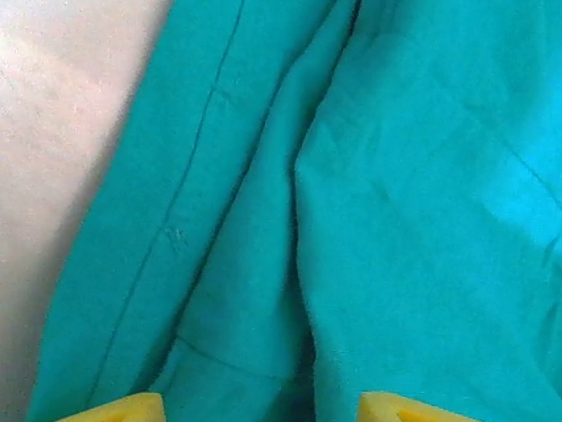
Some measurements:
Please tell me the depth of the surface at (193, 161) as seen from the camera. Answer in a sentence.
In this image, the depth of the surface at (193, 161) is roughly 112 millimetres.
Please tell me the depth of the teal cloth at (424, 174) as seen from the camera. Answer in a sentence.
In this image, the depth of the teal cloth at (424, 174) is roughly 156 millimetres.
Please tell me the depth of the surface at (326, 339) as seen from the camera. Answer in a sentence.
In this image, the depth of the surface at (326, 339) is roughly 119 millimetres.
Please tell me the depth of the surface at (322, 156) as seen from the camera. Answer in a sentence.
In this image, the depth of the surface at (322, 156) is roughly 127 millimetres.
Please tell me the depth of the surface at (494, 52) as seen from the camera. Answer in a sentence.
In this image, the depth of the surface at (494, 52) is roughly 166 millimetres.
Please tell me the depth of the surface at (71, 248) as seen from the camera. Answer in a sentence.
In this image, the depth of the surface at (71, 248) is roughly 98 millimetres.
